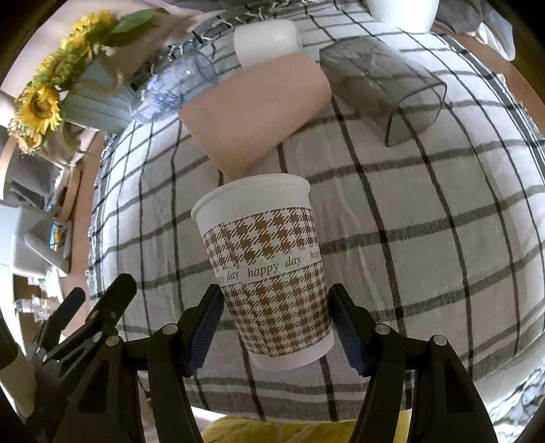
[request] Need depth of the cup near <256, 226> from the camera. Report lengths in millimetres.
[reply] Roughly 88 millimetres
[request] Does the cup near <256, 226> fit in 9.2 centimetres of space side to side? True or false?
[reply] True
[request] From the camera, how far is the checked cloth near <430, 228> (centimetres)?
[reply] Roughly 11.7 centimetres
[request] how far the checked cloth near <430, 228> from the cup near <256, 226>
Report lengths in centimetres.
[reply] Roughly 12.0 centimetres
